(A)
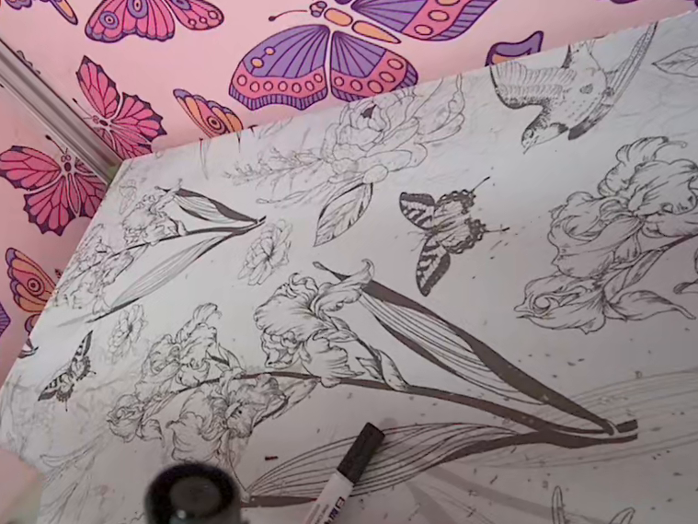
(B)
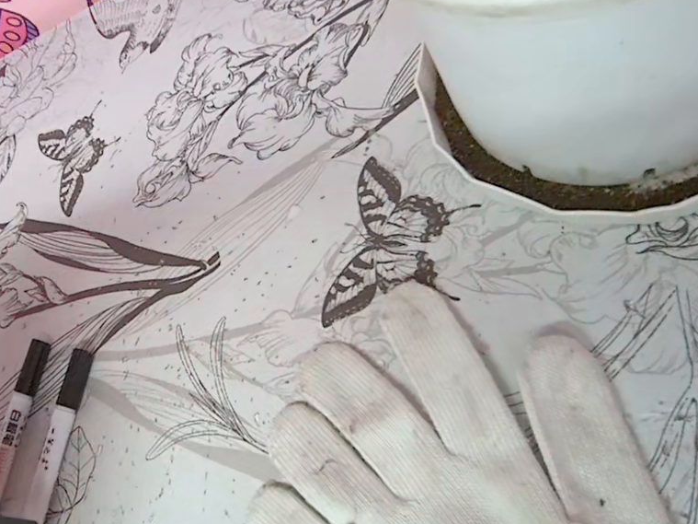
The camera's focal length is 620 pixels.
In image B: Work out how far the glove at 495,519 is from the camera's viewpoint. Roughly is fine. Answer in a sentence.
That's 0.27 m.
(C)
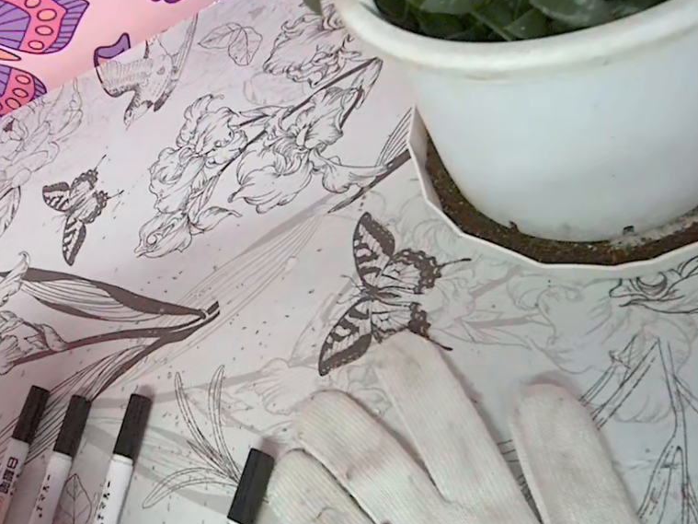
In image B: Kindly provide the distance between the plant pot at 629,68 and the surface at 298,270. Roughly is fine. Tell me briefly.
0.18 m or so.
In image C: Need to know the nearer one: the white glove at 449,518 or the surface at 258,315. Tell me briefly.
The white glove at 449,518, by the look of it.
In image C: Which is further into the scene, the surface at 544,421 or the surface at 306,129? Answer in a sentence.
The surface at 306,129 sits farther back.
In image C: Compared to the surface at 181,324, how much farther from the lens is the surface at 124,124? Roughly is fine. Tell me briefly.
0.11 m.
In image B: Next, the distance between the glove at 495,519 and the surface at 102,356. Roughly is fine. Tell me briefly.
About 0.23 m, straight-line.
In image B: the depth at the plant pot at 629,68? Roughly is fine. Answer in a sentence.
I'd estimate 0.23 m.
